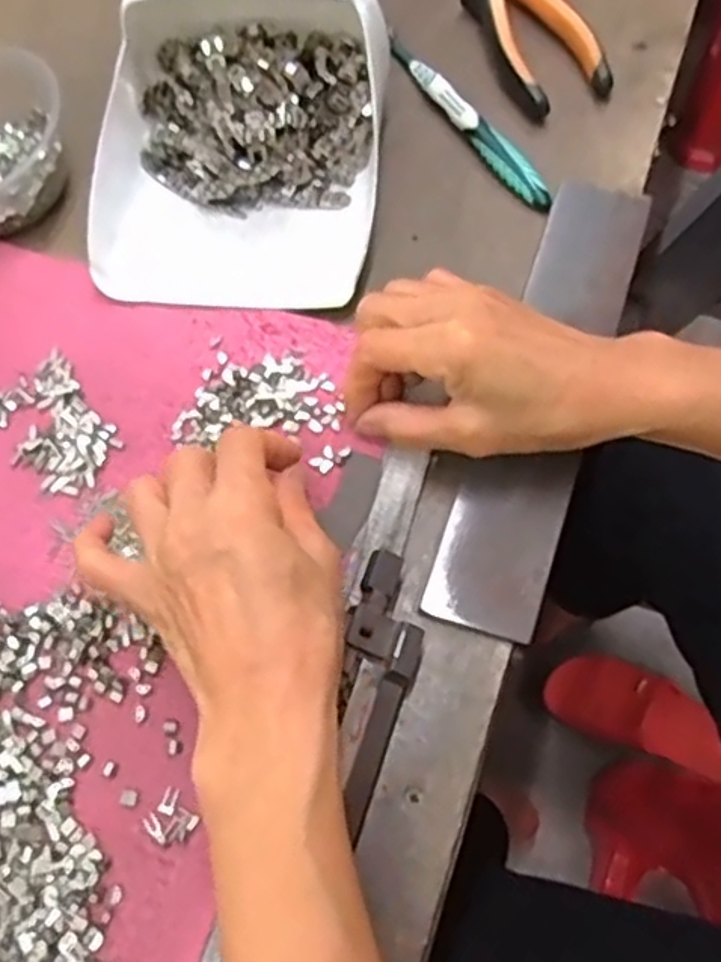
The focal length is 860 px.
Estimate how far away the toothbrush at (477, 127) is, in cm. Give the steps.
Opposite edges: (393, 37), (549, 211)
Real size parallel to the image plane ≈ 13.5 cm
Apparent size = √((549 − 393)² + (211 − 37)²) = 234 px
Depth = focal length × real size ÷ apparent size = 860 × 13.5 ÷ 234 = 49.6 cm
